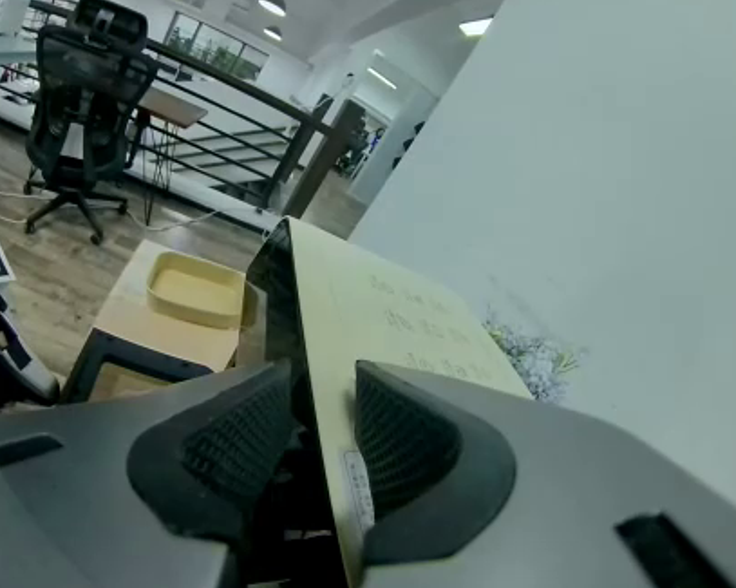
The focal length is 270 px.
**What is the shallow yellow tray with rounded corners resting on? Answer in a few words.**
A light tan surface

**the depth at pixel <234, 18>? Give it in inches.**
106.6

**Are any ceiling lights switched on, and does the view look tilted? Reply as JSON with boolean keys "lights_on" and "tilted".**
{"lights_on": true, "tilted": true}

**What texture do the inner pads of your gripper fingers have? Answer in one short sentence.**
They have a dark, fine grid-like texture.

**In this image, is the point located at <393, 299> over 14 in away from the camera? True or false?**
False.

